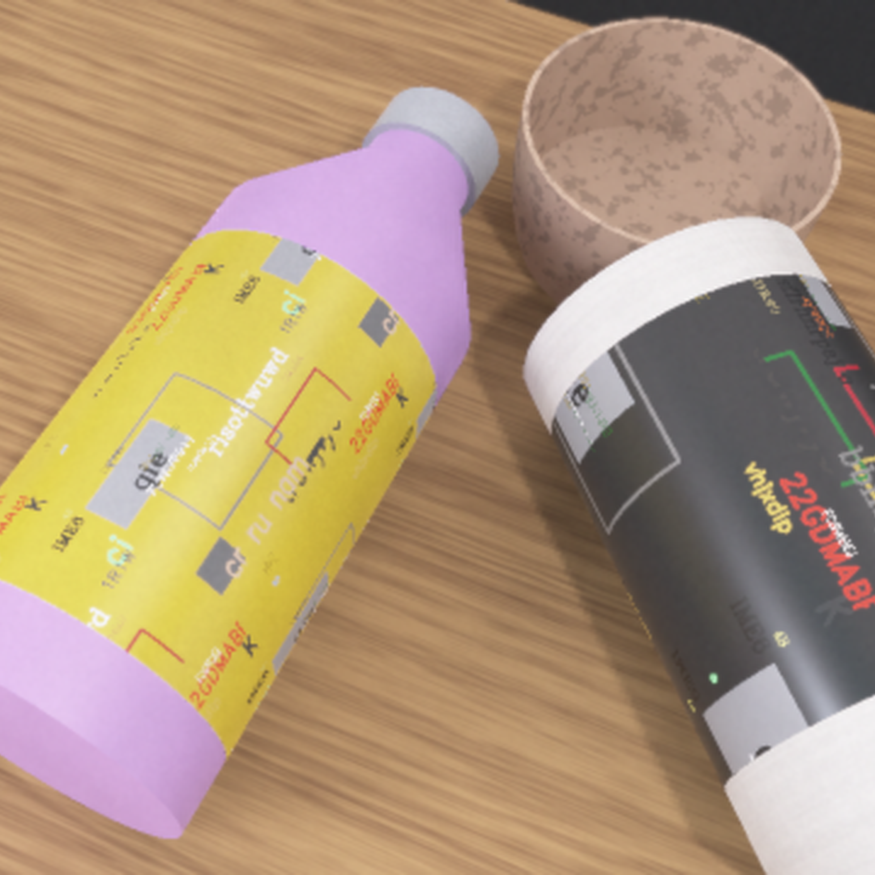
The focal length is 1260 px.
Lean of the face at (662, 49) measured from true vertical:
1 deg
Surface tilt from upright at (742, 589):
40 deg
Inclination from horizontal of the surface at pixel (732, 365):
18 deg
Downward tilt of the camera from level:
59 deg
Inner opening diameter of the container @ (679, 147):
2.8 inches
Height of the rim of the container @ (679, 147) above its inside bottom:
1.3 inches
